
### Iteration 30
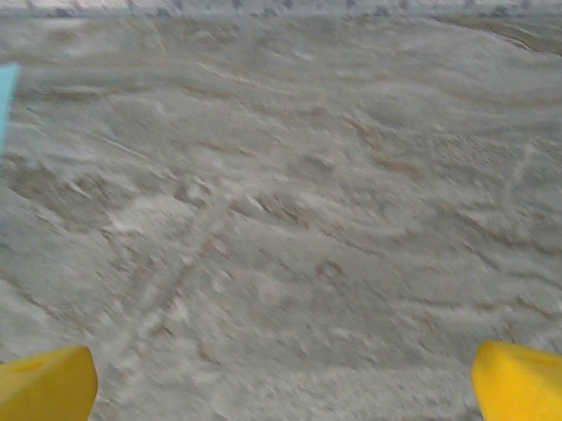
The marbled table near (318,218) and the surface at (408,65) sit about 17.1 cm from each other.
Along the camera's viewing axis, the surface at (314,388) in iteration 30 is 18.6 cm out.
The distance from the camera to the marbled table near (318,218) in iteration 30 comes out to 24.1 cm.

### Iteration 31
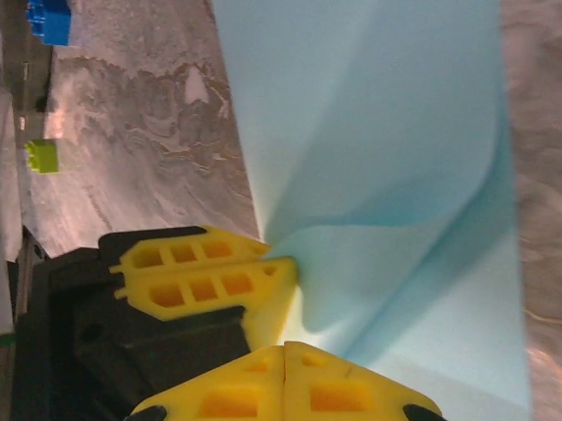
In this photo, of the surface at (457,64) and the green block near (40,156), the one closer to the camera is the surface at (457,64).
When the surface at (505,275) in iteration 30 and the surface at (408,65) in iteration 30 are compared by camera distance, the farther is the surface at (408,65) in iteration 30.
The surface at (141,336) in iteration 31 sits 10.4 cm from the camera.

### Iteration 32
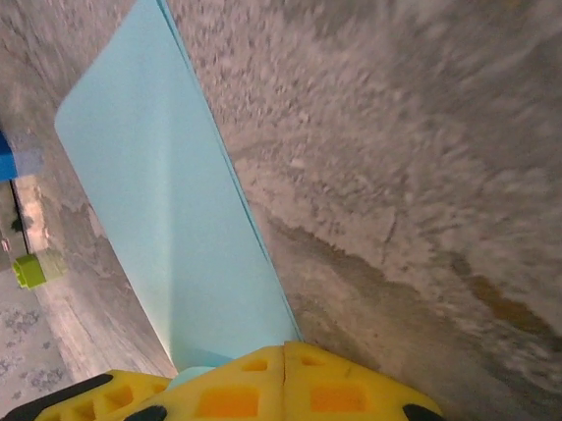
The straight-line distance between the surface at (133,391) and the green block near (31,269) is 37.3 cm.
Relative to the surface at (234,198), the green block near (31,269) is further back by 34.9 cm.
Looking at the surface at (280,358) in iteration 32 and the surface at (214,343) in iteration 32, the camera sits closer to the surface at (280,358) in iteration 32.
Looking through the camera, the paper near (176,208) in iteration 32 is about 12.0 cm away.
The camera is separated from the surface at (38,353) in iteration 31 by 9.9 cm.
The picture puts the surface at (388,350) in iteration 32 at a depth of 7.2 cm.
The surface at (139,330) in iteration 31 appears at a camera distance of 10.6 cm.
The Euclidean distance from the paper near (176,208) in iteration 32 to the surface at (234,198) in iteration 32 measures 3.4 cm.
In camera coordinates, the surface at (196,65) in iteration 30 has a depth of 33.7 cm.
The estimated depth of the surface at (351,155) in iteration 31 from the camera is 12.5 cm.
